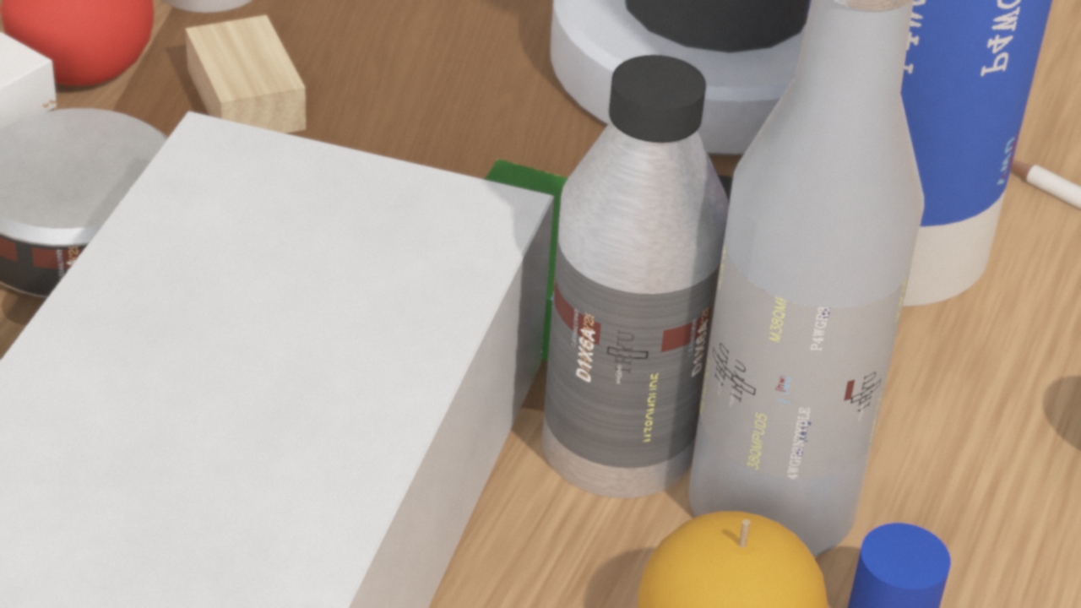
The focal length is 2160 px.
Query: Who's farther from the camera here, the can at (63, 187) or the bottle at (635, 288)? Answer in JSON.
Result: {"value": "can"}
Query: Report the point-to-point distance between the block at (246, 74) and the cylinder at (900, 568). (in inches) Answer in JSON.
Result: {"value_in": 14.4}
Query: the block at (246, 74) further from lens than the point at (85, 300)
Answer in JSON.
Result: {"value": true}
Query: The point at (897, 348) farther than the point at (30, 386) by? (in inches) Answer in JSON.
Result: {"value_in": 6.3}
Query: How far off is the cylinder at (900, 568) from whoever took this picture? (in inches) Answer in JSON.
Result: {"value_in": 27.7}
